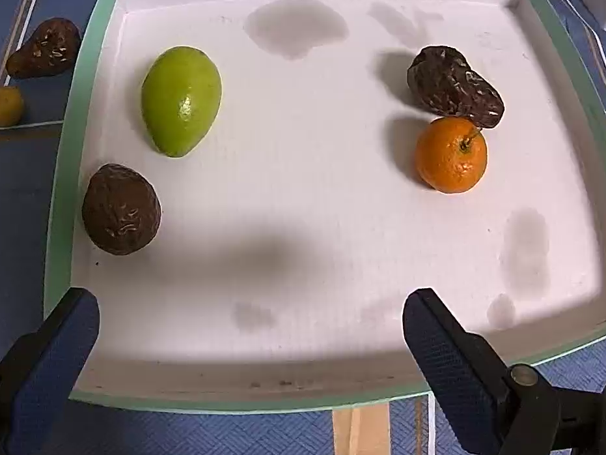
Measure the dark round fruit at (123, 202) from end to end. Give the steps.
True size: about 3.6 cm
Edges: (107, 252), (135, 170)
Size in the image = sqrt((135 - 107)^2 + (252 - 170)^2) = 87 px
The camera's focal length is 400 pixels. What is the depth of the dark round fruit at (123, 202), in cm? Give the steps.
Depth = focal length * true size / size in the image = 400 * 3.6 / 87 = 16.6 cm
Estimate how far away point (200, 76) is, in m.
0.17
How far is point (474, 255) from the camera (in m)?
0.17
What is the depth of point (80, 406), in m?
0.15
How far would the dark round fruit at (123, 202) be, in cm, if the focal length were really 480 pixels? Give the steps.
Depth = focal length * true size / size in the image = 480 * 3.6 / 87 = 19.9 cm
